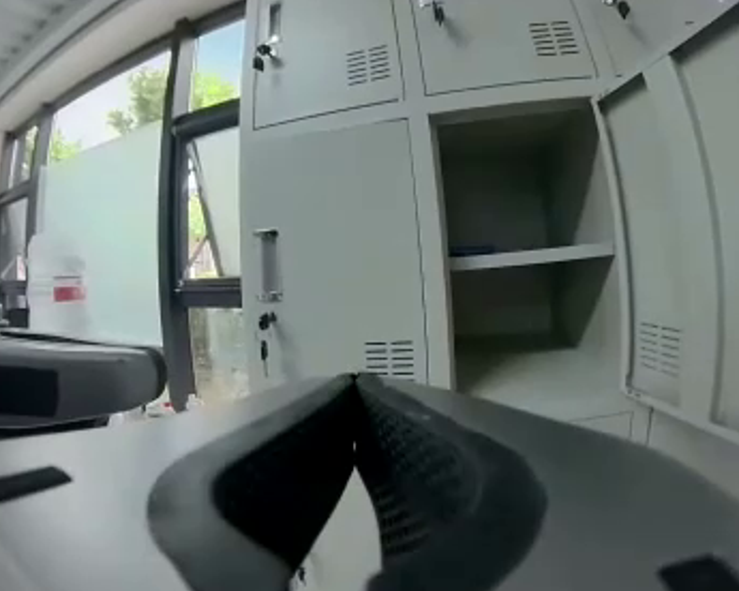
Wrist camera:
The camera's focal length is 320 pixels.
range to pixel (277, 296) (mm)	471
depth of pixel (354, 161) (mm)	431
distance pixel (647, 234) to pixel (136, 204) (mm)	2037
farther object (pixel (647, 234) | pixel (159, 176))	pixel (159, 176)
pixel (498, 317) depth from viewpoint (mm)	802
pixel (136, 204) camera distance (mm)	1483
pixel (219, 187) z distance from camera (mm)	1427
